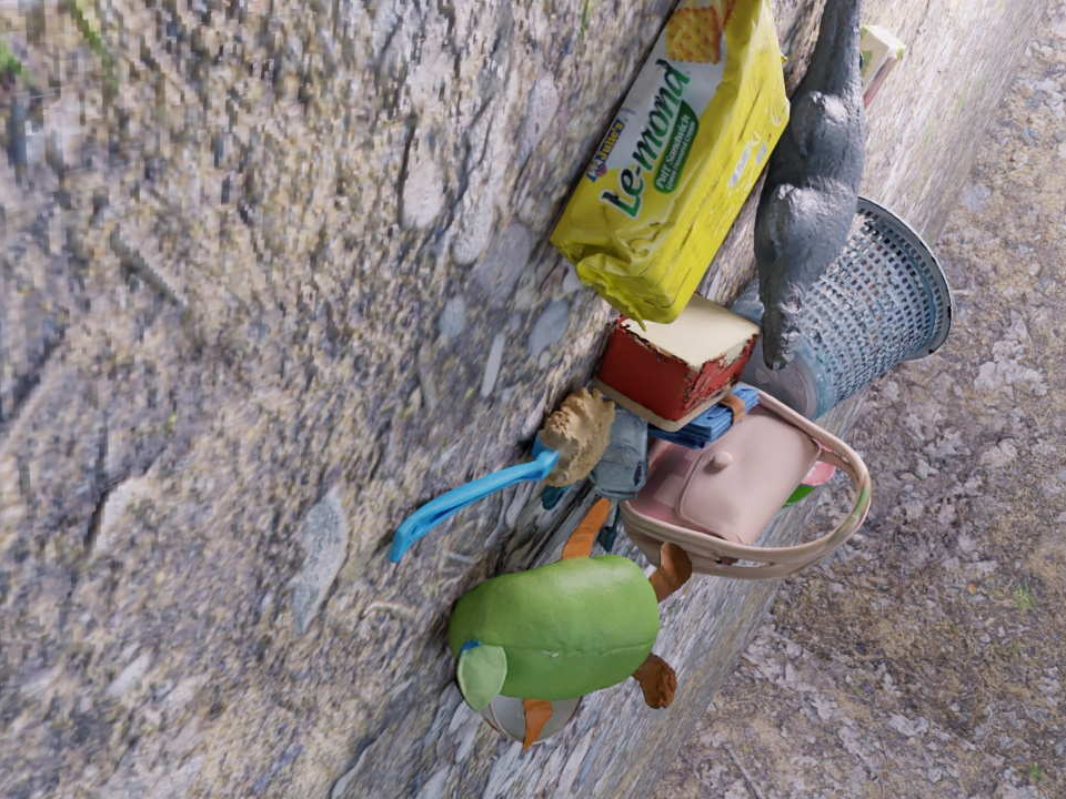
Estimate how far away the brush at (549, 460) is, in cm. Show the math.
Edge pixels: (393, 562), (607, 400)
Actual span across the view ~ 19.4 cm
Apparent span = sqrt((607 - 393)**2 + (562 - 400)**2) = 268 px
Focal length ~ 1020 px
Depth = focal length * actual span / apparent span = 1020 * 19.4 / 268 = 73.8 cm
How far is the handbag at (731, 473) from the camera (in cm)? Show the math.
Edge pixels: (623, 502), (871, 502)
Actual span across the view ~ 23.6 cm
Apparent span = 871 - 623 = 248 px
Depth = focal length * actual span / apparent span = 1020 * 23.6 / 248 = 97.1 cm
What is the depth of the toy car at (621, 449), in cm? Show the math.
Edge pixels: (640, 416), (607, 497)
Actual span across the view ~ 7.6 cm
Apparent span = sqrt((640 - 607)**2 + (497 - 416)**2) = 87 px
Depth = focal length * actual span / apparent span = 1020 * 7.6 / 87 = 89.1 cm
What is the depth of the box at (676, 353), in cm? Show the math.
Edge pixels: (708, 299), (647, 420)
Actual span across the view ~ 11.8 cm
Apparent span = sqrt((708 - 647)**2 + (420 - 299)**2) = 136 px
Depth = focal length * actual span / apparent span = 1020 * 11.8 / 136 = 88.5 cm
